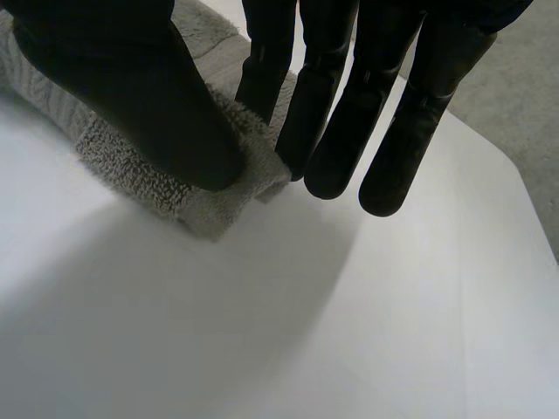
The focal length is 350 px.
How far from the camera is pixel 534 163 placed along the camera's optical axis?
55.3 centimetres

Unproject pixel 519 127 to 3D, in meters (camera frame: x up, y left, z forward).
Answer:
(0.124, -0.383, 0.537)

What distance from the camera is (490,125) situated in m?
0.55

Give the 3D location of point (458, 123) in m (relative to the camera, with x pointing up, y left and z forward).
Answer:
(0.128, -0.281, 0.526)

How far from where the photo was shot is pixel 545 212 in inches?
22.89

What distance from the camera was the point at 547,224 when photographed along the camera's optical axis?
23.15 inches

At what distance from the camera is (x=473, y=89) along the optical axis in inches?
21.10

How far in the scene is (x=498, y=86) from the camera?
0.52 meters

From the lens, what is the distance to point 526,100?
0.52m

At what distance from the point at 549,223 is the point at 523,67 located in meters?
0.27

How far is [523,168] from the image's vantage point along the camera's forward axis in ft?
1.84

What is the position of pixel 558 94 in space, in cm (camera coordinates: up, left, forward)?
(16.4, -41.2, 49.8)

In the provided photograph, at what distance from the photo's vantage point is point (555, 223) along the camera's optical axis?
0.58 metres
